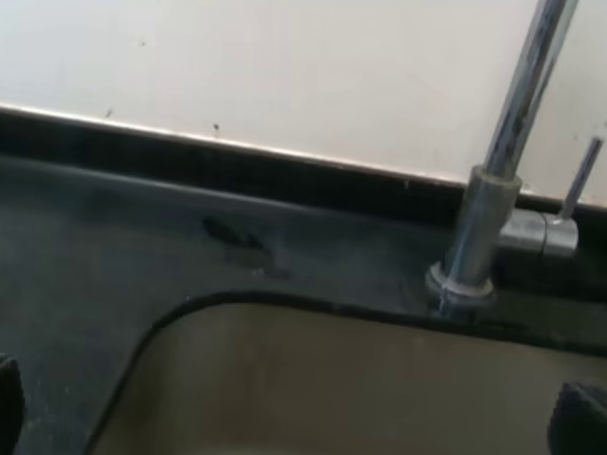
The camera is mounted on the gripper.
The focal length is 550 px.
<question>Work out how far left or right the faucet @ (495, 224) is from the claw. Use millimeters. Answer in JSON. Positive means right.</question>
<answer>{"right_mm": 146}</answer>
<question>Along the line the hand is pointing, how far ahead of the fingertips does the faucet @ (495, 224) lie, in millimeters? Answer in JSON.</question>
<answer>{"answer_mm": 275}</answer>
